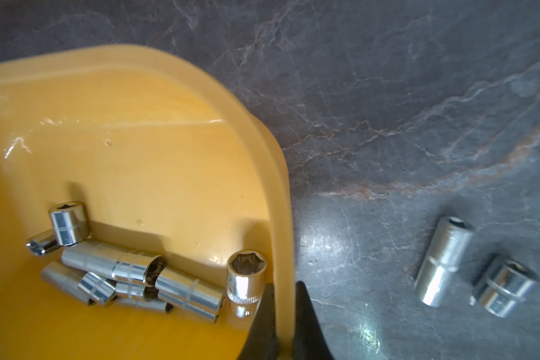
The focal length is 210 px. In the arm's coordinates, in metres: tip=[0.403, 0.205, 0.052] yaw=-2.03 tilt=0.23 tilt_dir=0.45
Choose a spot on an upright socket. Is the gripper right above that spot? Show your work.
Upright socket: pixel (246, 281)
Spot straight below the gripper: (297, 236)
Error right in the picture ≈ -0.025 m
Error up in the picture ≈ -0.010 m
Picture right, in the arm's axes = (cos(yaw), sin(yaw)) = (cos(-2.03), sin(-2.03)) = (-0.443, -0.896)
Picture up, in the arm's axes = (-sin(yaw), cos(yaw)) = (0.896, -0.443)
Move = error right · picture right + error up · picture up = -0.025 · (-0.443, -0.896) + (-0.010) · (0.896, -0.443) = (0.002, 0.027) m
New position = tip + move = (0.403, 0.205) + (0.002, 0.027) = (0.405, 0.232) m
Distance to move = √(0.002² + 0.027²) = 0.027 m
Lined up (within 0.02 m)? 0.027 ≥ 0.02, so no
